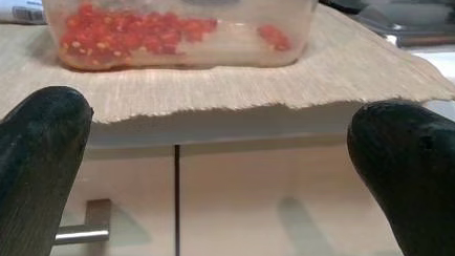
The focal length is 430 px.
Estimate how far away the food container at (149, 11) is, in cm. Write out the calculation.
Actual size ≈ 15.5 cm
Opposite edges: (45, 13), (312, 9)
Size in pixels = sqrt((312 - 45)^2 + (13 - 9)^2) = 267 px
Distance = focal length * actual size / size in pixels = 430 * 15.5 / 267 = 25.0 cm
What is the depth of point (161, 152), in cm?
26.5
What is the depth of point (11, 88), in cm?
22.7
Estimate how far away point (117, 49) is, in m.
0.25
